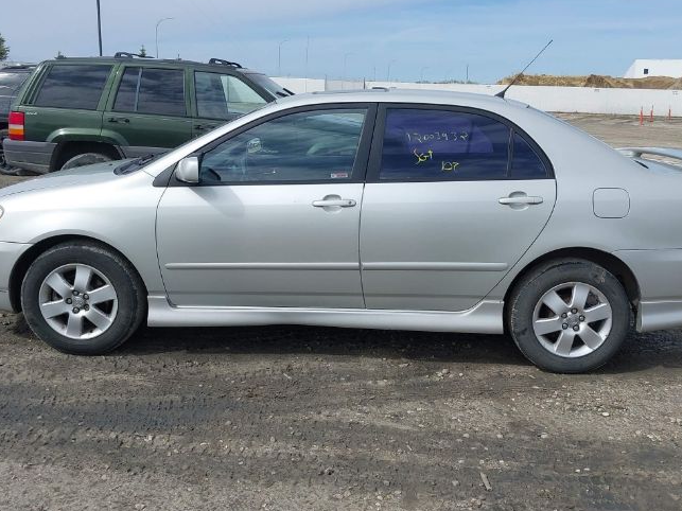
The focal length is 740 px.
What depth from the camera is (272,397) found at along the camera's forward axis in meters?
4.26

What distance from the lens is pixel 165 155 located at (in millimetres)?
4795

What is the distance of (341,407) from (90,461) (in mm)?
1326

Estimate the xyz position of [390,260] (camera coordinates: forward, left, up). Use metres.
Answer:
(4.53, -0.30, -0.03)

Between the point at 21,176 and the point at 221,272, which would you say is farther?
the point at 21,176

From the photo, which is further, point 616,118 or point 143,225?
point 616,118

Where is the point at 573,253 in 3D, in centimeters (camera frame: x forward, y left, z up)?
(453, -142, 1)

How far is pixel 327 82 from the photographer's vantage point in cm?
4953

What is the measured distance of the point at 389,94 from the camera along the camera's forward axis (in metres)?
4.82

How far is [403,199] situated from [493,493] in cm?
184

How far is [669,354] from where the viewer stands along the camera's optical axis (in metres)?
5.06

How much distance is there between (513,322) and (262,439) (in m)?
1.76

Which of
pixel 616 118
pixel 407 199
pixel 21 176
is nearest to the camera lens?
pixel 407 199

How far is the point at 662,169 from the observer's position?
482 cm

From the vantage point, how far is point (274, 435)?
381cm

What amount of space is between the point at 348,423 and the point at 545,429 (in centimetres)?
104

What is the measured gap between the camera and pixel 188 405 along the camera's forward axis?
13.6 ft

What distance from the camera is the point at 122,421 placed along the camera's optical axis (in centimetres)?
394

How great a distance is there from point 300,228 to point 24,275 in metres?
1.81

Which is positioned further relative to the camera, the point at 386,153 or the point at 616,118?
the point at 616,118

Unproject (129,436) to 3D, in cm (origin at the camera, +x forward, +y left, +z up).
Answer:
(378, 106, -91)

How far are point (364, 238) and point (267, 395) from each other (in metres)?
1.09

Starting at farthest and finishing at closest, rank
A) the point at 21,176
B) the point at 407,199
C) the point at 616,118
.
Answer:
the point at 616,118, the point at 21,176, the point at 407,199
